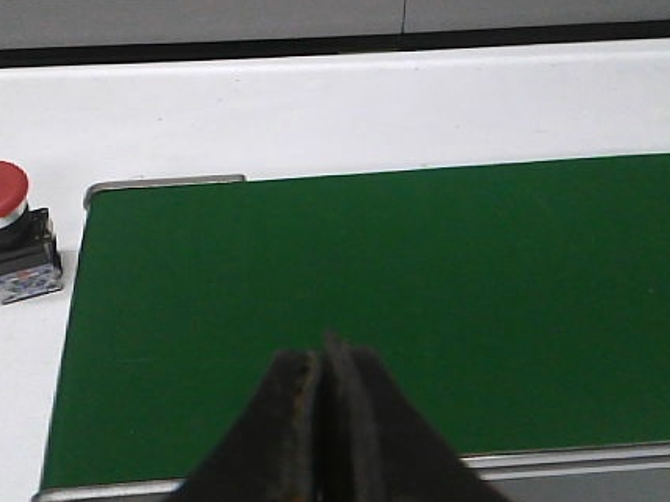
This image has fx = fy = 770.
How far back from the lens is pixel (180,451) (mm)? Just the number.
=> 294
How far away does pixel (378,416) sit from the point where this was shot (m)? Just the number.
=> 0.094
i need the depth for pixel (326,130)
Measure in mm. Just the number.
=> 501
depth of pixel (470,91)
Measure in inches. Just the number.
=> 20.6
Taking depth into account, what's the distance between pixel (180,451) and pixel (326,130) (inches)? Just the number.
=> 10.4
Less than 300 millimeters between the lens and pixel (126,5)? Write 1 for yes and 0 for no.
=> 0
